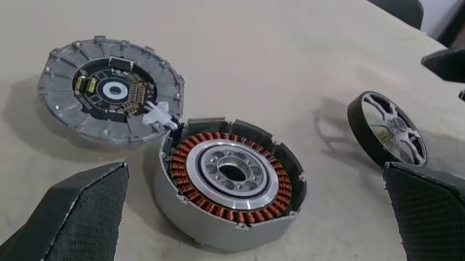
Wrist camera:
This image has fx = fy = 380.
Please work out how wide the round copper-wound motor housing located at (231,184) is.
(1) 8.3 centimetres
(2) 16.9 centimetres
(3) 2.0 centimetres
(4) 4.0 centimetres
(1)
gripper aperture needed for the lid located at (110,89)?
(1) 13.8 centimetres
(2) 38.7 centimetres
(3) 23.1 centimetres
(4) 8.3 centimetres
(4)
